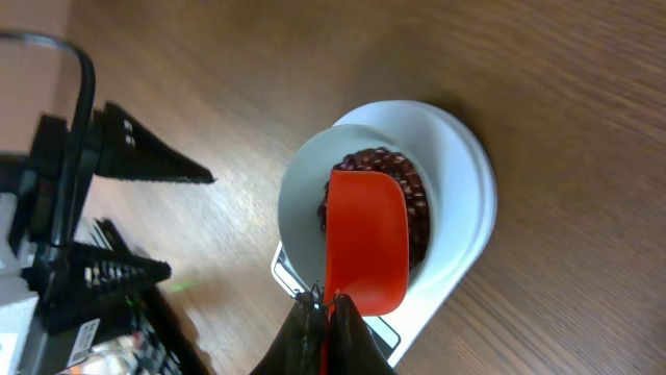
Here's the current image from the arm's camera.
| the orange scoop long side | 5.1 centimeters |
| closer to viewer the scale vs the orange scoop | the orange scoop |
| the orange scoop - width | 2.8 centimeters |
